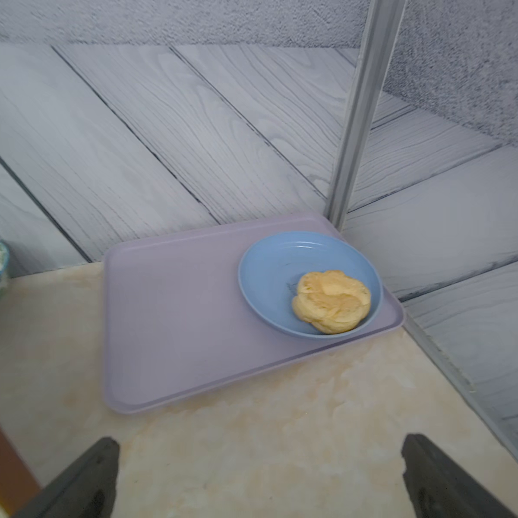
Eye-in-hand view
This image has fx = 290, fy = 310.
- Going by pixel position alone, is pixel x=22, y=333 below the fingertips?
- Nope.
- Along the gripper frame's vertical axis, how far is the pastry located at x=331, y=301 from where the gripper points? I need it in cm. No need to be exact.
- For the arm to point straight at the pastry located at x=331, y=301, its up/down shift in the gripper's own frame is 9 centimetres down.
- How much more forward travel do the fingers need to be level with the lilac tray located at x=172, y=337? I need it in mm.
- Roughly 214 millimetres.
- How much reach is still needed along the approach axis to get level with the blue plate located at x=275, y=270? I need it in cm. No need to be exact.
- 32 centimetres or so.
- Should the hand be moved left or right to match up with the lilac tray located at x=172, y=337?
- Left for the lilac tray located at x=172, y=337.
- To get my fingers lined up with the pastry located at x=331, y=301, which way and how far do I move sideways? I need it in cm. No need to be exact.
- Around 9 centimetres to the right.
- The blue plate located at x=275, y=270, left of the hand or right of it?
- Right.
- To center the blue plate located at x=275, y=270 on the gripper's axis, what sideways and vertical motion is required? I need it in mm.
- Move 22 millimetres to the right and 94 millimetres down.
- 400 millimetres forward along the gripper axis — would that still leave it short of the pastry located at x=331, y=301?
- Nope
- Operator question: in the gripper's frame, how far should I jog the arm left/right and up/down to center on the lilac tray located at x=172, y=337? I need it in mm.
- Aligning the claw with the lilac tray located at x=172, y=337 in the tool frame takes 105 millimetres to the left and 126 millimetres down.
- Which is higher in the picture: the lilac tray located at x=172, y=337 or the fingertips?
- In the picture, the lilac tray located at x=172, y=337 appears higher than the fingertips.
